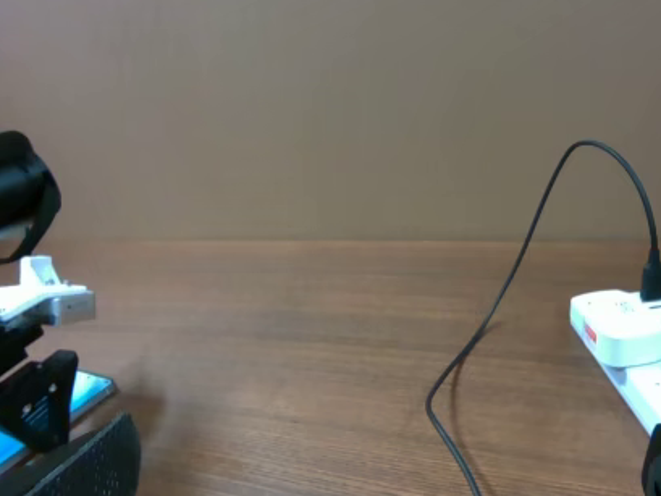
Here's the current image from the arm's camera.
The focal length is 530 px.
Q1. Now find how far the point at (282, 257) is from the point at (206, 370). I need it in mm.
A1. Straight line: 232 millimeters.

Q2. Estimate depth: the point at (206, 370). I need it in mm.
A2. It's 474 millimeters away.

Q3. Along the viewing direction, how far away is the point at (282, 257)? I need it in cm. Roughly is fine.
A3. Somewhere near 68 centimeters.

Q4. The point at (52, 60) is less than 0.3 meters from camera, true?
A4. no

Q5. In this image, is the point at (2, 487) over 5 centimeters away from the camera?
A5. yes

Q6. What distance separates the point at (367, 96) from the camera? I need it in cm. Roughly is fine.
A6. That's 60 centimeters.

